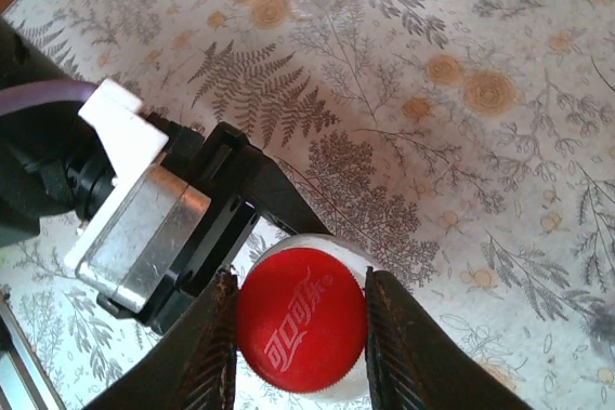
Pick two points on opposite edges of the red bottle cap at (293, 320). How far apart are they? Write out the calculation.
Physical size ≈ 2.8 cm
Opposite edges: (237, 320), (366, 320)
Size in pixels = 366 - 237 = 129 px
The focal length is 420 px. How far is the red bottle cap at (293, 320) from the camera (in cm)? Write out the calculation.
Distance = focal length · physical size / size in pixels = 420 · 2.8 / 129 = 9.1 cm
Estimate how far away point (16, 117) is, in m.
0.171
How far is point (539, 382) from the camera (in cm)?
27.5
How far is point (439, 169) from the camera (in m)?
0.329
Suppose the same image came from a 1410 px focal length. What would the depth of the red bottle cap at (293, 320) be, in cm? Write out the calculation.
Distance = focal length · physical size / size in pixels = 1410 · 2.8 / 129 = 30.6 cm
